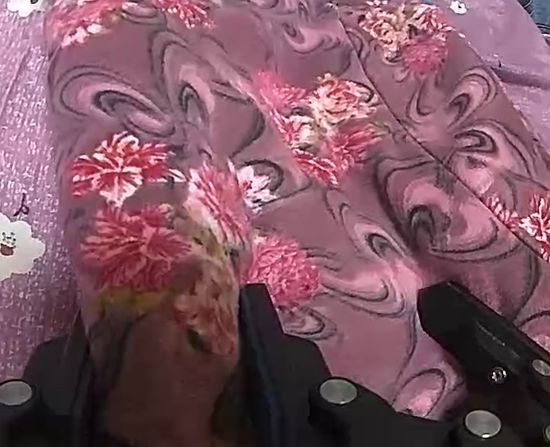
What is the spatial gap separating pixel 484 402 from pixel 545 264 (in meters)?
0.048

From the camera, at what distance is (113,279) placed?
0.321ft

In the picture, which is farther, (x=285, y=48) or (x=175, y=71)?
(x=285, y=48)

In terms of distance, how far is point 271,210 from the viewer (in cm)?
14.1

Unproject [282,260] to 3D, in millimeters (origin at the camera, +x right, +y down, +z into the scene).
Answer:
(2, 10, 138)

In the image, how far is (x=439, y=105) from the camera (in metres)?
0.183

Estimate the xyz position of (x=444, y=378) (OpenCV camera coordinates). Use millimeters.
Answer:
(56, 49, 145)

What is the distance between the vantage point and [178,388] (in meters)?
0.094

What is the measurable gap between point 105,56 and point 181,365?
0.294 ft

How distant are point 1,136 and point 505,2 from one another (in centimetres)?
54.8

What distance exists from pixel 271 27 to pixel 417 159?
0.078 meters

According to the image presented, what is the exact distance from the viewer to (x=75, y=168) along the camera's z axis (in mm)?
110

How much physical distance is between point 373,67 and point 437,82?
0.095ft

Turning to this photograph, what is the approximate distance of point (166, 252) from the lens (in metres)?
0.101

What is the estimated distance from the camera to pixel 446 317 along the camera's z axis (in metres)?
0.145

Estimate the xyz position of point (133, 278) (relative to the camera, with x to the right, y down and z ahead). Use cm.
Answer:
(-2.9, 1.2, 9.8)

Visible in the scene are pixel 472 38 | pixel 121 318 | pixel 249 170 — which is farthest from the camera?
pixel 472 38

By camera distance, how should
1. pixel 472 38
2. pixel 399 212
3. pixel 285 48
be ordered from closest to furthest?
pixel 399 212 < pixel 285 48 < pixel 472 38

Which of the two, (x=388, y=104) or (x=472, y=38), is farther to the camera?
(x=472, y=38)

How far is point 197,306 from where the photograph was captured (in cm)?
10.0

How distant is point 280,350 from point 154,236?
36mm

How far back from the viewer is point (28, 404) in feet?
0.230
